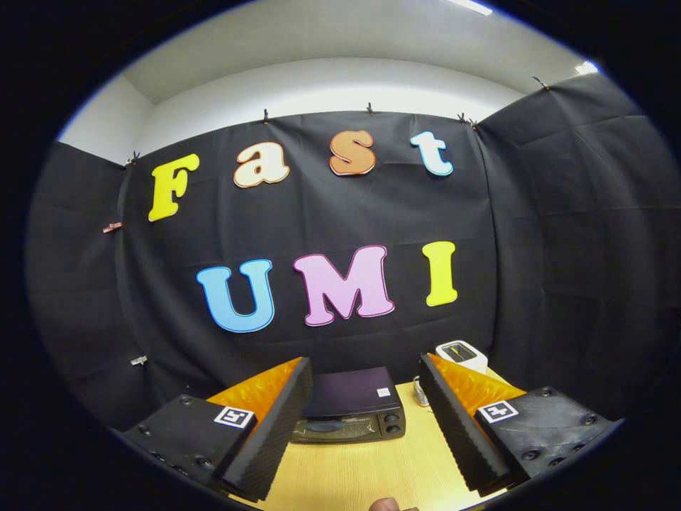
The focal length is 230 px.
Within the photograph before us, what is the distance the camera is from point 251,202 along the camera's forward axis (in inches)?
32.28

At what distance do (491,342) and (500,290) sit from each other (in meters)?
0.332

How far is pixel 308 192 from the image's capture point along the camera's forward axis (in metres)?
0.835

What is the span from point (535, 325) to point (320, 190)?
1.218 m

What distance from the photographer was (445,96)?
0.950 m

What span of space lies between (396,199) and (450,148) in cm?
45.3

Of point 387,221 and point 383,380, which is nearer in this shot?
point 383,380

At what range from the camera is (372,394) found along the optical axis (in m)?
0.561

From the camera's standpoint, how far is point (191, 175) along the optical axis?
78.5 centimetres

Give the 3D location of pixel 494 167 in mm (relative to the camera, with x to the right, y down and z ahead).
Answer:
(780, -537, 895)

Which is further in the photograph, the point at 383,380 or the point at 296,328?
the point at 296,328

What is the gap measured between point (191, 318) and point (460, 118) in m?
1.778

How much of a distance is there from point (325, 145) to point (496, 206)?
0.880 metres

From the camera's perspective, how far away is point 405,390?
759 millimetres

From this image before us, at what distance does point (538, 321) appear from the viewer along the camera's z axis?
0.734 meters

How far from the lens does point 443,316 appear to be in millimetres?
885

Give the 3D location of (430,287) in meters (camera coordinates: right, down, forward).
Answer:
(0.365, 0.152, 0.878)

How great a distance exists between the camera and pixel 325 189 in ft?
2.765

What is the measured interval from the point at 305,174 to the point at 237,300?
0.618 metres

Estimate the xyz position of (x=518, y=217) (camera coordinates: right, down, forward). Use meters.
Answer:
(0.849, -0.219, 0.842)

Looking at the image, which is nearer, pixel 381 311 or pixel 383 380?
pixel 383 380
